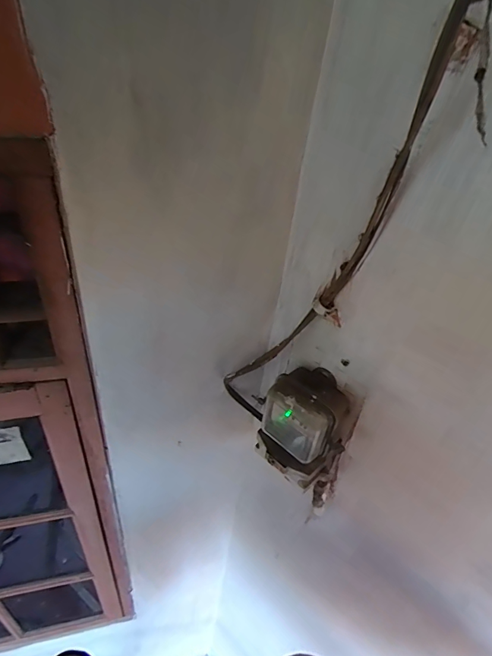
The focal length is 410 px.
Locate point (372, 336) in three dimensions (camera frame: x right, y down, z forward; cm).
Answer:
(17.8, 1.1, 57.2)

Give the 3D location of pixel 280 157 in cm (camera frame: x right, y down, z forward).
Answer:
(4.5, -22.2, 52.9)

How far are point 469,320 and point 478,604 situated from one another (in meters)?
0.493

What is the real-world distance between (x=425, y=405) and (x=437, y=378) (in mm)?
49

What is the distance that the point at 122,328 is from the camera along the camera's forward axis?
65.6cm

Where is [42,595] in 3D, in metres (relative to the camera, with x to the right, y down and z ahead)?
(-1.077, 1.416, 2.156)

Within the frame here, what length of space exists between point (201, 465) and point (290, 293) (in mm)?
580

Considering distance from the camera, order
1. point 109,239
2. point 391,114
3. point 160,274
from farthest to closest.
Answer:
point 160,274, point 109,239, point 391,114

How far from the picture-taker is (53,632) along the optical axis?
59.60 inches

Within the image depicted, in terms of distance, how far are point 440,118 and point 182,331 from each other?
0.470 m

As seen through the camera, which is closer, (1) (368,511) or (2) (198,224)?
(2) (198,224)

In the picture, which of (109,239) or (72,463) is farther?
(72,463)

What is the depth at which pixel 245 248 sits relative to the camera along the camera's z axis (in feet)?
2.004

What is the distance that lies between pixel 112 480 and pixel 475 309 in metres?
0.832

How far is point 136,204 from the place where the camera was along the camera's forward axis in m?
0.530

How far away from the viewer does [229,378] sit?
72.7 cm

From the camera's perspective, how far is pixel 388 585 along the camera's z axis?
803 millimetres

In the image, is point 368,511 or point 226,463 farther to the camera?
point 226,463

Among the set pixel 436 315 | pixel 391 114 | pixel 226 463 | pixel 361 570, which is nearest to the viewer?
pixel 391 114

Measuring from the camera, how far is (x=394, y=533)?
0.734m

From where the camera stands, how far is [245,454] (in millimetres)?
993

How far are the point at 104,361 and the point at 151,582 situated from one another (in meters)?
1.031

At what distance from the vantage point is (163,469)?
0.999 m
